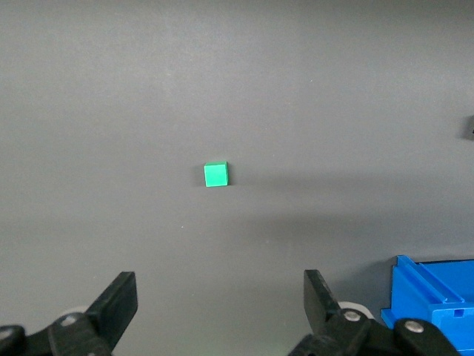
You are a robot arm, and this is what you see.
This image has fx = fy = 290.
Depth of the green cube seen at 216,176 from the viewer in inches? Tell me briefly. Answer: Around 18.6 inches.
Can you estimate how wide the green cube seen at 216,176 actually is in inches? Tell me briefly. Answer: It measures about 1.5 inches.
